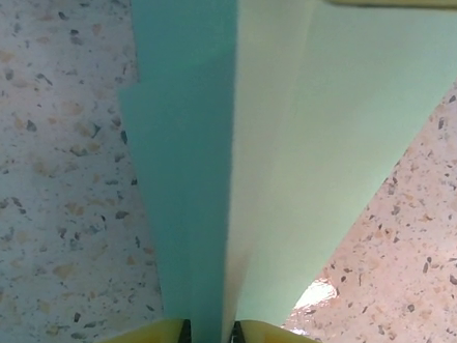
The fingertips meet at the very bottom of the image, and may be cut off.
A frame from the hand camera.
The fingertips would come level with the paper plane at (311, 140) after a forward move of 0.037 m.
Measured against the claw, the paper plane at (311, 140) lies right.
